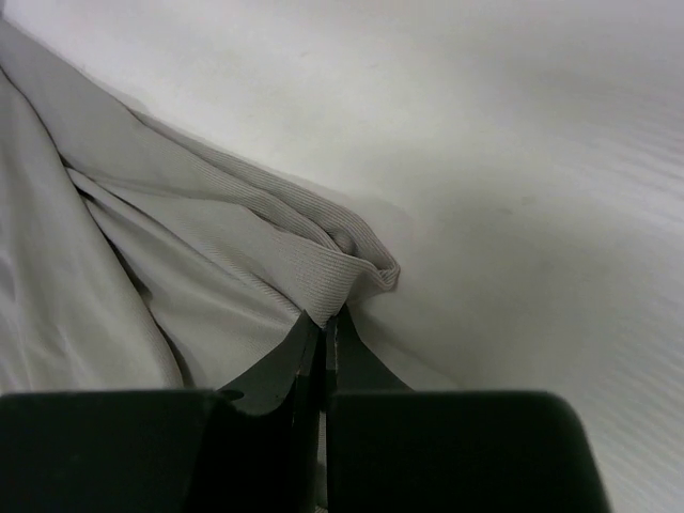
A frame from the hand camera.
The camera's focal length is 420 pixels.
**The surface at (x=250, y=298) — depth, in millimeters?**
170

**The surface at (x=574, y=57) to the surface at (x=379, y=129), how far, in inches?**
2.3

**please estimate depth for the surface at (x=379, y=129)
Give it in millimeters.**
141

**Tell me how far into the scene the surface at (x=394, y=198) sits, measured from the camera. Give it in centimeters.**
13.9

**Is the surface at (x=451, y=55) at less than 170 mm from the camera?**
Yes.

